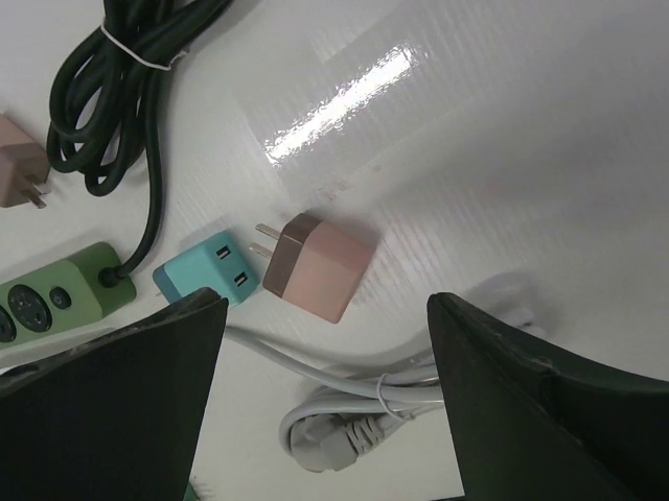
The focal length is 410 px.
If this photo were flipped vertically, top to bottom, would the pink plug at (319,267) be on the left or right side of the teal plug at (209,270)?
right
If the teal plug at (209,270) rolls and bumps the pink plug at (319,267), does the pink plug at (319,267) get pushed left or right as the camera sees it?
right
